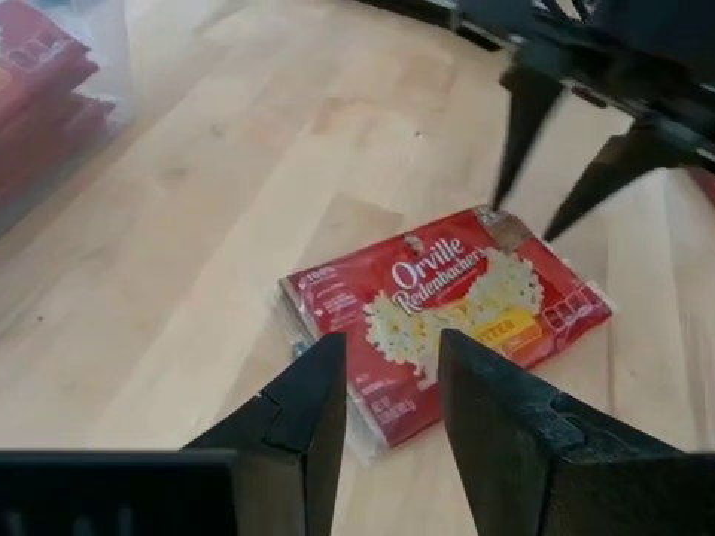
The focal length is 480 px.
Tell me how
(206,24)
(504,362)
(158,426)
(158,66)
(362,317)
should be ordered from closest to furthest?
(504,362)
(158,426)
(362,317)
(158,66)
(206,24)

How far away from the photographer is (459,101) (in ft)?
1.39

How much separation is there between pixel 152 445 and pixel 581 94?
0.917 ft

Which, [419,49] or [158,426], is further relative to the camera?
[419,49]

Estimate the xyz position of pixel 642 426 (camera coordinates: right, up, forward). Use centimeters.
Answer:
(15.3, -8.5, 26.0)

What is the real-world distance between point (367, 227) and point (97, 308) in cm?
16.5

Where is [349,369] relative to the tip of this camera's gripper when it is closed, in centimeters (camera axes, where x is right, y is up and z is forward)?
(-1.2, -3.0, 12.7)

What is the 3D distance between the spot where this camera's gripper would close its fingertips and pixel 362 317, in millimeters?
147

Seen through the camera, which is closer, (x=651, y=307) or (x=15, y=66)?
(x=15, y=66)

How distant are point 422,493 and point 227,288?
0.15m

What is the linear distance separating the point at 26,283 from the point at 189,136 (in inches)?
5.85

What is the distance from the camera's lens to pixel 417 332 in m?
0.26

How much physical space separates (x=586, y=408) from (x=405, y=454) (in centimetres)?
17.7

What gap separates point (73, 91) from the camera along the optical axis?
0.914 feet

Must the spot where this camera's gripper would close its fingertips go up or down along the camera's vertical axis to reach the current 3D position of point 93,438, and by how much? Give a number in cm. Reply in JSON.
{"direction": "down", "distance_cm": 5.6}

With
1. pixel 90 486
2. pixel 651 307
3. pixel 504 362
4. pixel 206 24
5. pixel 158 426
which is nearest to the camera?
pixel 90 486

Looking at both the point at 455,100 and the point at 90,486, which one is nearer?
the point at 90,486

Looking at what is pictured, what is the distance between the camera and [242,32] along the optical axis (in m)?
0.44

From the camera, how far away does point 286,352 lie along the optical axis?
0.25 m

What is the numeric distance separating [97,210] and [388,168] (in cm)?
19.5

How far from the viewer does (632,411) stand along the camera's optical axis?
0.26 m

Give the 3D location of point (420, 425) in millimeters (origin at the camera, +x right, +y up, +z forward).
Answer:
(30, -74, 228)

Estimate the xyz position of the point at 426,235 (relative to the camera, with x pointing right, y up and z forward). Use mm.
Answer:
(42, 19, 295)

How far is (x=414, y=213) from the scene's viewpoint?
331 mm

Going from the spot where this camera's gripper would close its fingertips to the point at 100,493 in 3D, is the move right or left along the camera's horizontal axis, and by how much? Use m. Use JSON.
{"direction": "left", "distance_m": 0.026}

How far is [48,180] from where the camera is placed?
0.944 feet

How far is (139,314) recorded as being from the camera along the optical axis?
25.2 centimetres
